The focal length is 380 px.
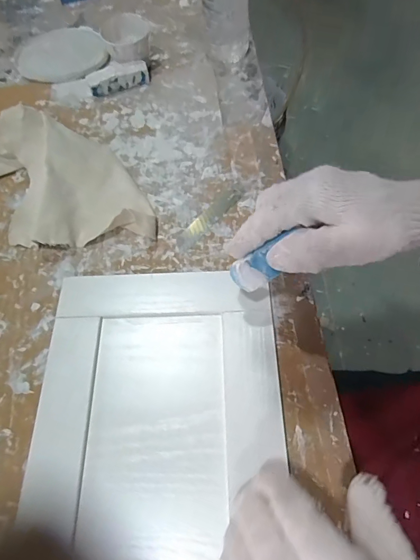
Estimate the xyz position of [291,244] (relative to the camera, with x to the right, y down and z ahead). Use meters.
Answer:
(0.053, -0.023, 0.248)

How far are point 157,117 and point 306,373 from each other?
337 millimetres

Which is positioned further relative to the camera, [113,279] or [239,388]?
[113,279]

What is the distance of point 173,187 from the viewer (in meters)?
0.393

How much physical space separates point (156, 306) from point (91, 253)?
95 millimetres

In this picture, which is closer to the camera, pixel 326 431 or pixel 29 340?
pixel 326 431

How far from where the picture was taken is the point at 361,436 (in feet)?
1.201

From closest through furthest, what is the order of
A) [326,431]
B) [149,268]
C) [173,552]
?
[173,552], [326,431], [149,268]

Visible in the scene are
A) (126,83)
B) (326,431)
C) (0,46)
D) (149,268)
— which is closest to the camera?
(326,431)

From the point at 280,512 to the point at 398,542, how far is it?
0.063m

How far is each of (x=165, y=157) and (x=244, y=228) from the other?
19.7 centimetres

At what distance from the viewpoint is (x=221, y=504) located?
251 millimetres

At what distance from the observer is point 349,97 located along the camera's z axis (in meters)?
1.672

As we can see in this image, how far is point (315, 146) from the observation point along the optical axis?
163.7 centimetres

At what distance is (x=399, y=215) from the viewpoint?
0.777 feet

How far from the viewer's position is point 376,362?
1094mm

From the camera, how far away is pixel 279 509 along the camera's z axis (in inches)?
7.66

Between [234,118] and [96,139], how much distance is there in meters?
0.162

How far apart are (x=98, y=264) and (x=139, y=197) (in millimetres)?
82

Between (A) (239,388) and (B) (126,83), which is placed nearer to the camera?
(A) (239,388)

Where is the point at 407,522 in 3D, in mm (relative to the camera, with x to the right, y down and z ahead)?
(159, 195, 305)

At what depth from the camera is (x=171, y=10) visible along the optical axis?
0.575 meters

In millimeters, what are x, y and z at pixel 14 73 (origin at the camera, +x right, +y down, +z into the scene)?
(-263, -278, 510)
